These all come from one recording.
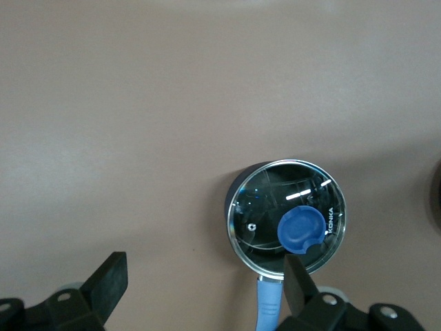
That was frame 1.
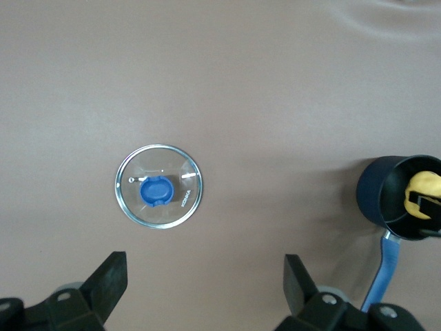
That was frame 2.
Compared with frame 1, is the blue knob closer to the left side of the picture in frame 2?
yes
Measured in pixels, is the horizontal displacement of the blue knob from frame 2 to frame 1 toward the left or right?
right
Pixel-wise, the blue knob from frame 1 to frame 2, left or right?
left
